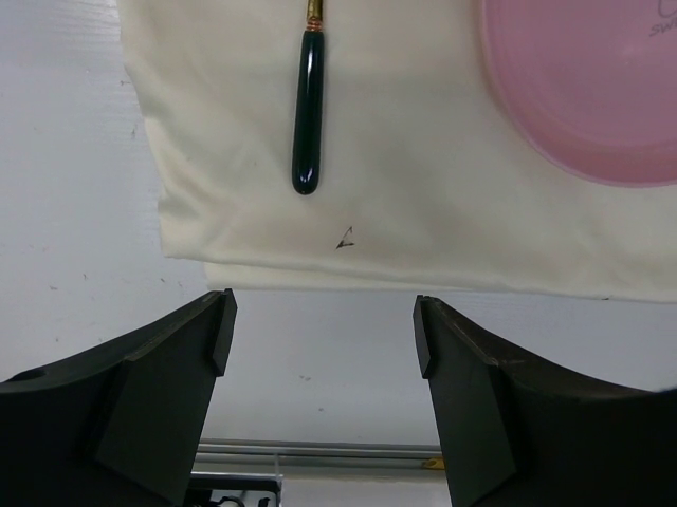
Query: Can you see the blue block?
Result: no
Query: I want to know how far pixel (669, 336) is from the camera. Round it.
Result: 31 cm
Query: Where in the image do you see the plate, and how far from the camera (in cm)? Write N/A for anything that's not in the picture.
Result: (592, 83), 21 cm
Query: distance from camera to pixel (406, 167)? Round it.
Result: 23 cm
